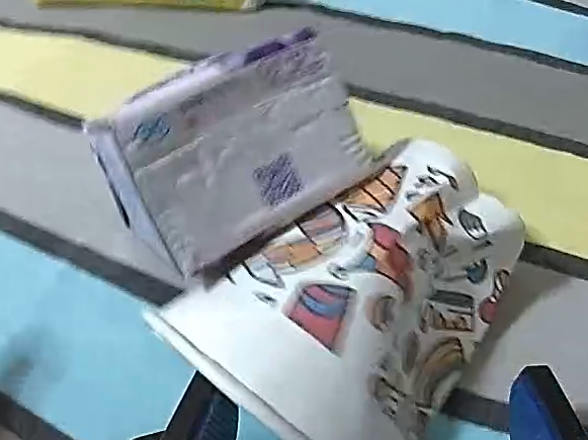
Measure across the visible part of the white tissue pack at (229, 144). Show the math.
True size ≈ 4.1 cm
Endpoints: (189, 68), (274, 230)
Apparent size = sqrt((274 - 189)^2 + (230 - 68)^2) = 183 px
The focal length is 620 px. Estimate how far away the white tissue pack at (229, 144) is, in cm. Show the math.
Distance from the camera = focal length * true size / apparent size = 620 * 4.1 / 183 = 13.9 cm
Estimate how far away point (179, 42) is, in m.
0.262
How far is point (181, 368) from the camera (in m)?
0.156
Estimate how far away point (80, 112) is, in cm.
23.0
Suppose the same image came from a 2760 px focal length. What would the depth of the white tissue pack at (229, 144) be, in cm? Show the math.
Distance from the camera = focal length * true size / apparent size = 2760 * 4.1 / 183 = 61.8 cm
